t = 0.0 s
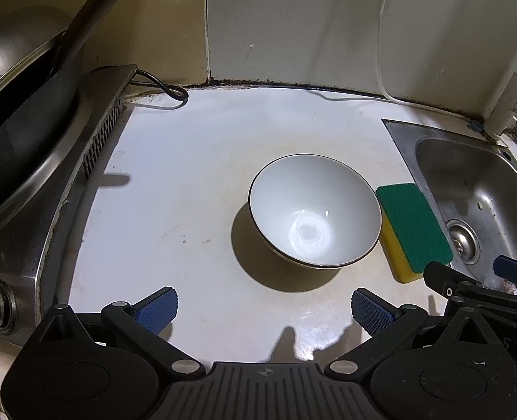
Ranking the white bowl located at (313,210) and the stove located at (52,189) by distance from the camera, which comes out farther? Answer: white bowl
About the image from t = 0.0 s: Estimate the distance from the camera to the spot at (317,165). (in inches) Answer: 10
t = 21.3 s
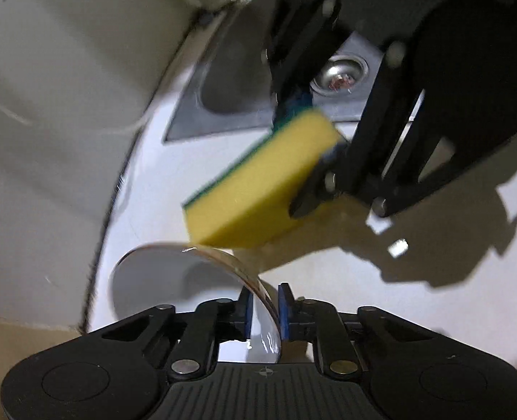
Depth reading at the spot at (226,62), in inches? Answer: 14
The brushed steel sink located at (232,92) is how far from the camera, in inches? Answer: 12
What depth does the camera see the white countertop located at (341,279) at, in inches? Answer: 7
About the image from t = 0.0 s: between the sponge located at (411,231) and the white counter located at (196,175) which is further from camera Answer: white counter
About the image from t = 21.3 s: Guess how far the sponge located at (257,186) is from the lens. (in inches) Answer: 5
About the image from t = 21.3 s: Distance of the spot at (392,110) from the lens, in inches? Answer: 3
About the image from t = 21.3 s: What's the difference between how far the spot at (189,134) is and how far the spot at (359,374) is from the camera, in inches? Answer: 11
